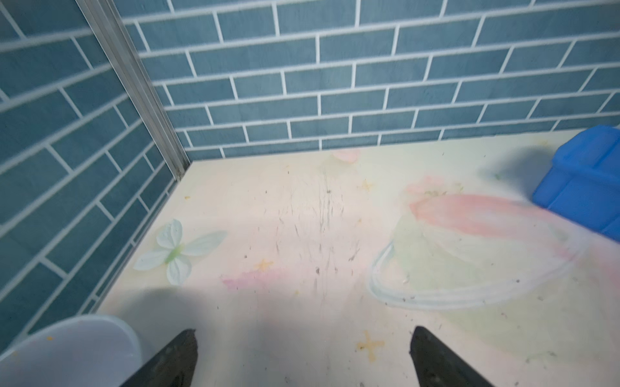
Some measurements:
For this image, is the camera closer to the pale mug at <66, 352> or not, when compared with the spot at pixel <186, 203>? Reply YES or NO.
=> YES
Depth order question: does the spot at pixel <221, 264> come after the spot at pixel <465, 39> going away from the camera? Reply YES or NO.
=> NO
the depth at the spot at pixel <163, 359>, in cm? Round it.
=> 7
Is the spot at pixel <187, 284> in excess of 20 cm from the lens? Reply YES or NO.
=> YES
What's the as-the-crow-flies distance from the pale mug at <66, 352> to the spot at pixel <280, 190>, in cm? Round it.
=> 26
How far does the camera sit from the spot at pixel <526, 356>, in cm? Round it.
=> 17
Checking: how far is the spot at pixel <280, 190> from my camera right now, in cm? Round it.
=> 34
